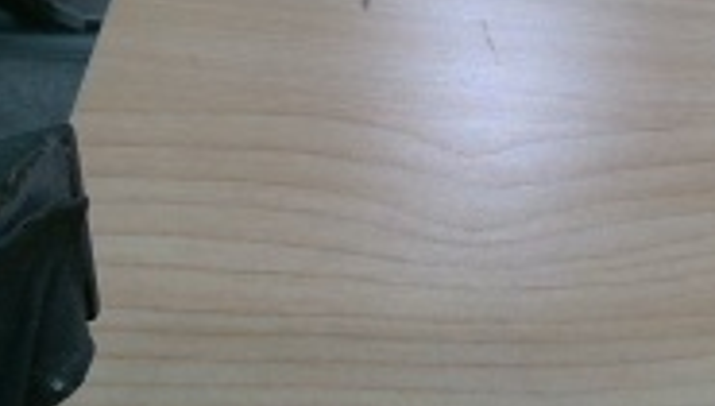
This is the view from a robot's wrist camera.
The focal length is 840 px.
Query: Report the depth value at the table located at (469, 160). Measure in cm.
Result: approx. 18.1 cm
Query: Guess how far the spot at pixel (330, 67) is from the lens. Measure in cm.
Result: approx. 20.0 cm
Query: Report the point-to-point distance between the table located at (469, 160) and the spot at pixel (272, 63). Measure in cm.
Result: approx. 5.4 cm
Query: how much further back is the spot at pixel (272, 63) compared to the spot at pixel (229, 203)
Measure in cm.
Result: approx. 3.5 cm
Query: how far away is the spot at pixel (257, 5) from the camera in this shot
Measure in cm.
Result: approx. 21.6 cm
Query: How far back from the lens is the spot at pixel (655, 253)? Measure in cm.
Result: approx. 16.6 cm
Query: Does the spot at pixel (400, 400) appear deeper in the image than the spot at pixel (531, 48)? True or false?
Result: false
